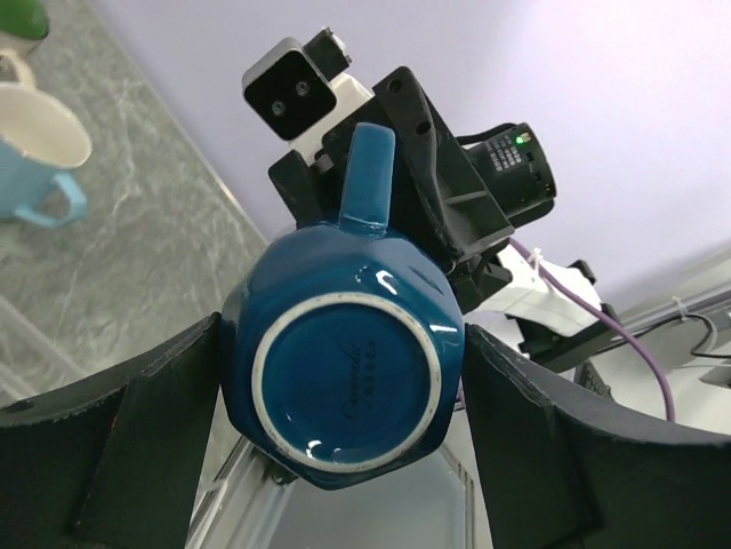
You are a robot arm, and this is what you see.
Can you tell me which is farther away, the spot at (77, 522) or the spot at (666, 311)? spot at (666, 311)
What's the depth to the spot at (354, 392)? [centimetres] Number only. 11.3
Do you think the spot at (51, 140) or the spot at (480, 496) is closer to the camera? spot at (51, 140)
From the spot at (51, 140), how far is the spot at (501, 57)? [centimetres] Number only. 61.0
